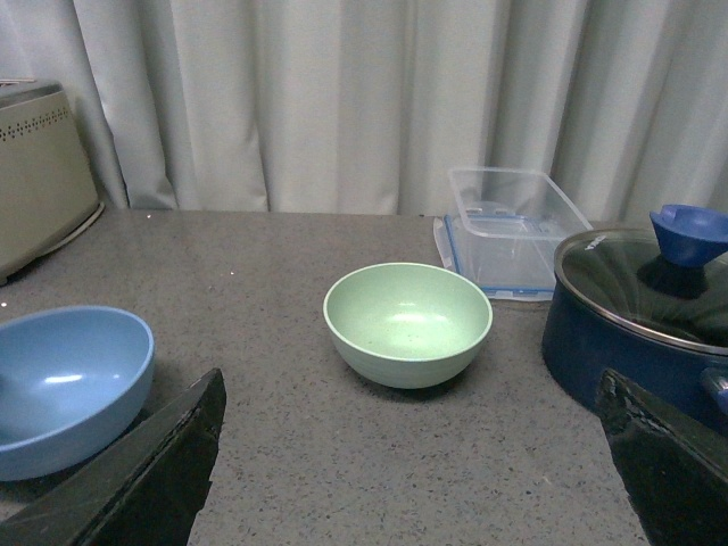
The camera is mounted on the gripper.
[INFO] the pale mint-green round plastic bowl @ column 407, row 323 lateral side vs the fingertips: Right
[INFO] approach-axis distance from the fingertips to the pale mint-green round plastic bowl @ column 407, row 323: 278 mm
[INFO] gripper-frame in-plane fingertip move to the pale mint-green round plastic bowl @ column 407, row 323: Right by 32 mm, down by 184 mm
